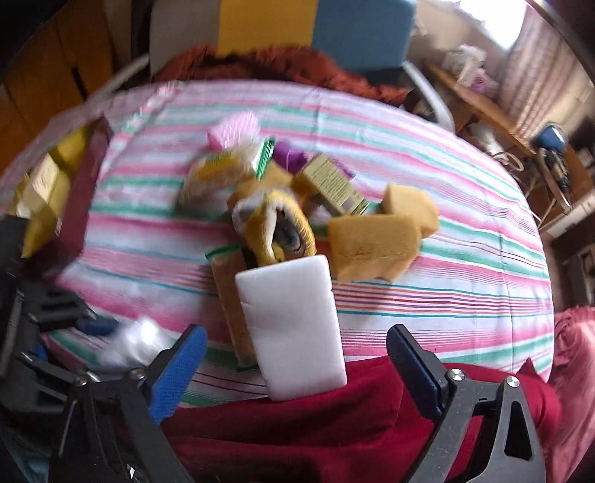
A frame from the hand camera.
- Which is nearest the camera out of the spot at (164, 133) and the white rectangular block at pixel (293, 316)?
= white rectangular block at pixel (293, 316)
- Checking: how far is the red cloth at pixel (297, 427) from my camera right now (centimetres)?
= 12.6
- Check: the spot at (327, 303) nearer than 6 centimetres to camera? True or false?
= False.
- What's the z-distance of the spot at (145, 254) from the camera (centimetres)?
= 20.2
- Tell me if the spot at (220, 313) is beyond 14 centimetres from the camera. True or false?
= True.
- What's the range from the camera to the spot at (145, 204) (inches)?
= 8.9
